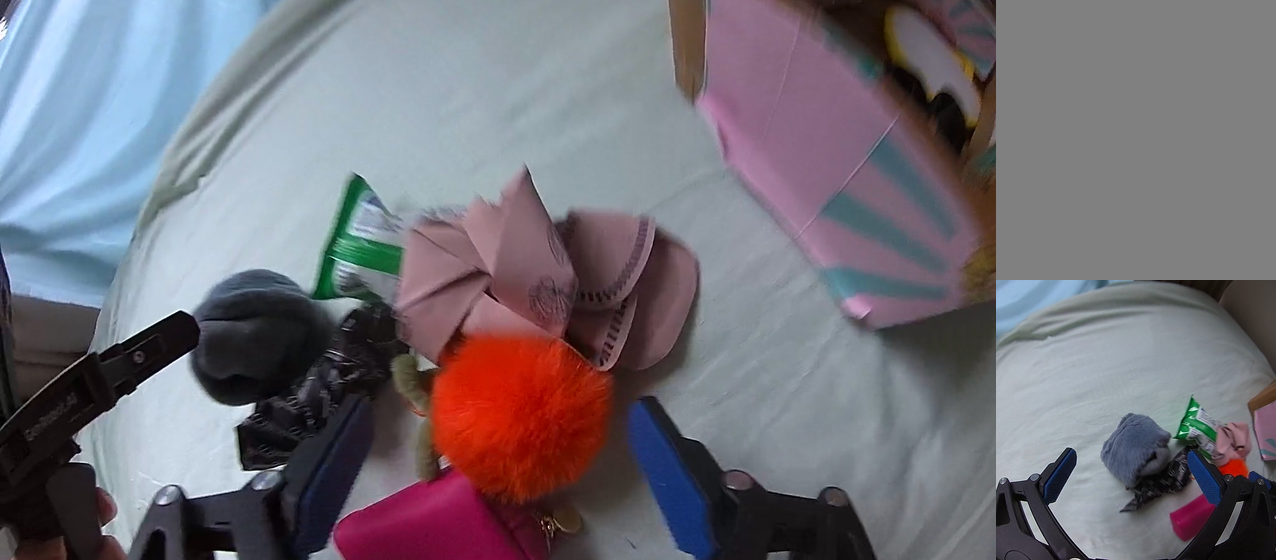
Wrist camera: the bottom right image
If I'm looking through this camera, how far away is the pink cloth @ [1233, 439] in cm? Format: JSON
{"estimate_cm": 16.8}

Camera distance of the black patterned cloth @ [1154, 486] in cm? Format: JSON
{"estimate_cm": 14.4}

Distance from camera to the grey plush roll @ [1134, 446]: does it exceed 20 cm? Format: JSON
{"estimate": false}

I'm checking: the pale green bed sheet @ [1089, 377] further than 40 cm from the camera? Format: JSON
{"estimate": false}

